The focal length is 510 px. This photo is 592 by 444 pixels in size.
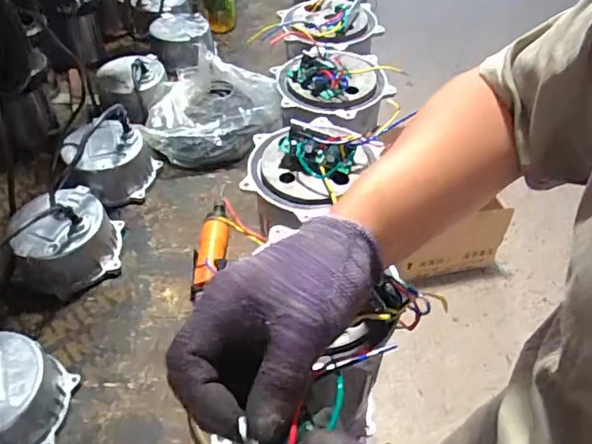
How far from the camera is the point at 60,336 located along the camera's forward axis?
2.334 ft

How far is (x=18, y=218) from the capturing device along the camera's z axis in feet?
2.518

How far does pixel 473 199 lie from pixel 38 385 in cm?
51.2

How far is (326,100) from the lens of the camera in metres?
0.673

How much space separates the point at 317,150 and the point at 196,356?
0.335 m

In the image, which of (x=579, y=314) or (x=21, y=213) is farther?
(x=21, y=213)

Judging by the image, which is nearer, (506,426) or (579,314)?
(579,314)

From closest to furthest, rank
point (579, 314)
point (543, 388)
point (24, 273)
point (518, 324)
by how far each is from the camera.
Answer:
point (579, 314)
point (543, 388)
point (24, 273)
point (518, 324)

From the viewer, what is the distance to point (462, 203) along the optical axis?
1.313 ft

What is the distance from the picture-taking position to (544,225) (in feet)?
6.093

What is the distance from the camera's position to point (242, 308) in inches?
11.27

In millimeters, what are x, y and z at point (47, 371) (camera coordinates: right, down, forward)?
(-297, 179, 617)

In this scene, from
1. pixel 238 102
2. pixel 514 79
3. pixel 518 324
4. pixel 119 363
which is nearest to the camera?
pixel 514 79

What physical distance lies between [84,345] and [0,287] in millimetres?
186

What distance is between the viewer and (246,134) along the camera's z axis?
93.8cm

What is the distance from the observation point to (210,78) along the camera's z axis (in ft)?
3.320

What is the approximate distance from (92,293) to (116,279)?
3.9 centimetres

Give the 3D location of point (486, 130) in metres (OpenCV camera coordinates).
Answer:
(0.152, -0.073, 0.403)

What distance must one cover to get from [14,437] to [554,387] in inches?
22.14

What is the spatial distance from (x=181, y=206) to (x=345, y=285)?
634mm

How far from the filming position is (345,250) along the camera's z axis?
0.304 meters

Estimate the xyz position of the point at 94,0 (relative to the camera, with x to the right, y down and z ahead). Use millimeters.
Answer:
(-443, -485, 1135)

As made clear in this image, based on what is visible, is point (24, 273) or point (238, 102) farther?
point (238, 102)
